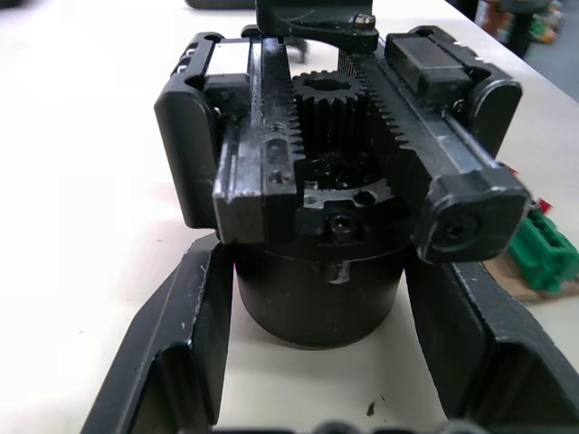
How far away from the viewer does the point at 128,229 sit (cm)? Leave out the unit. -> 12.9
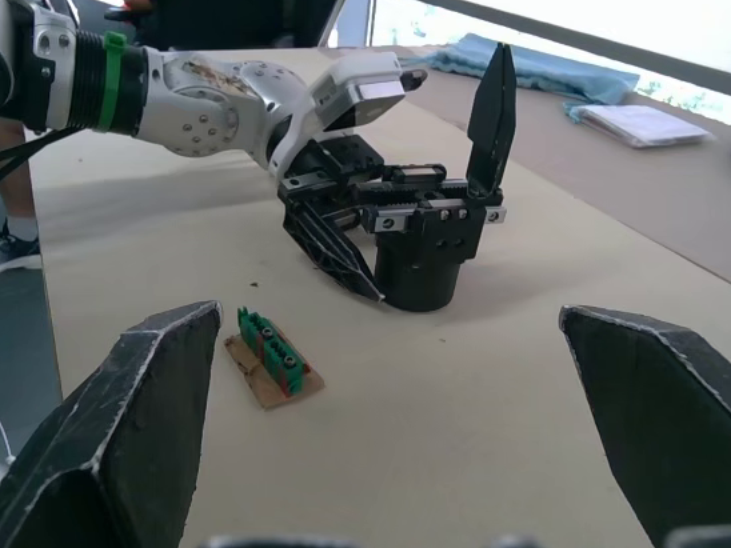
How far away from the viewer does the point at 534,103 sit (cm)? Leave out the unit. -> 66.3
